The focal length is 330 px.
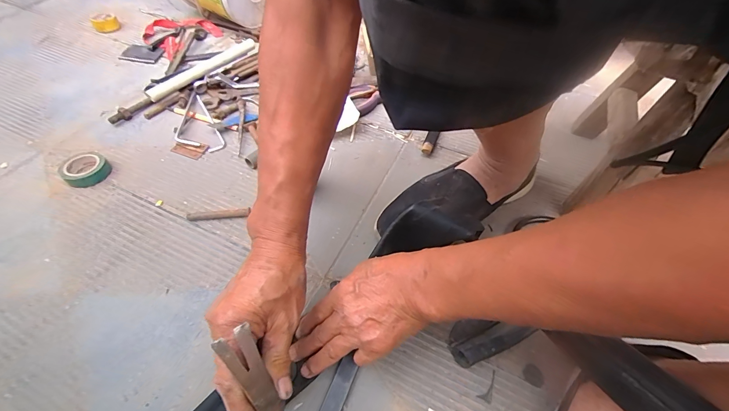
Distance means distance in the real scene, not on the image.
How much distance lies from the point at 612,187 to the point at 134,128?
0.718 meters

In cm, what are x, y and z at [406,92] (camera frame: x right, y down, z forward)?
(2.6, -7.0, 20.2)

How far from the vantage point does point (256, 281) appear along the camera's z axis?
0.258m

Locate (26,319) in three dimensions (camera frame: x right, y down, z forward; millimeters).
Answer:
(-355, 120, 343)

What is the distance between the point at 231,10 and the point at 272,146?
57.4cm

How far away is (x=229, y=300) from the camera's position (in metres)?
0.251

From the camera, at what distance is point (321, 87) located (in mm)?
279

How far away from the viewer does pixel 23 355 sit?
32.6 centimetres

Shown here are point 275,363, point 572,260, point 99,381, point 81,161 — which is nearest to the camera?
point 572,260

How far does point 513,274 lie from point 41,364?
442mm

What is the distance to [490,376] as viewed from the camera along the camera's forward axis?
337 mm

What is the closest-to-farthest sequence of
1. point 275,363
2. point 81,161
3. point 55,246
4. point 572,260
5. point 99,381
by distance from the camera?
1. point 572,260
2. point 275,363
3. point 99,381
4. point 55,246
5. point 81,161

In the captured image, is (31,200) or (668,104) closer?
(668,104)

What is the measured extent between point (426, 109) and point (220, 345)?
0.688 ft

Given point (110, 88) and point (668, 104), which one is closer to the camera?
point (668, 104)

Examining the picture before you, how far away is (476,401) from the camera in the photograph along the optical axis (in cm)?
32.4

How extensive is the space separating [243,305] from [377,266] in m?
0.118

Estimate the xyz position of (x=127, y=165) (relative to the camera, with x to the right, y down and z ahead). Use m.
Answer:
(-0.352, -0.059, 0.486)

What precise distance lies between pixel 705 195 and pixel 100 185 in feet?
1.975

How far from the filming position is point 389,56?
7.17 inches

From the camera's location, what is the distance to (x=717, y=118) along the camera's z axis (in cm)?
25.5

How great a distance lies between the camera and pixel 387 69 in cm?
19.3

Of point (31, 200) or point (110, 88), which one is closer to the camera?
point (31, 200)
